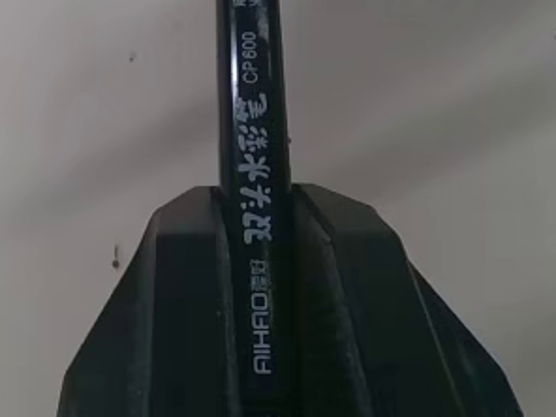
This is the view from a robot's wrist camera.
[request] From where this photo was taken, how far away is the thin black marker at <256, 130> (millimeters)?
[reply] 94 mm
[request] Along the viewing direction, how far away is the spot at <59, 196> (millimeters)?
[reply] 212 mm
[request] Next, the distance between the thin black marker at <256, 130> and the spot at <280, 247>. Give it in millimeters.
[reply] 16 mm
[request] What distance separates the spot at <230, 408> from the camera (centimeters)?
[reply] 6.2 cm
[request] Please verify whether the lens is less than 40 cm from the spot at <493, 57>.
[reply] yes
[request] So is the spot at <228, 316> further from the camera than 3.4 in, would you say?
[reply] no
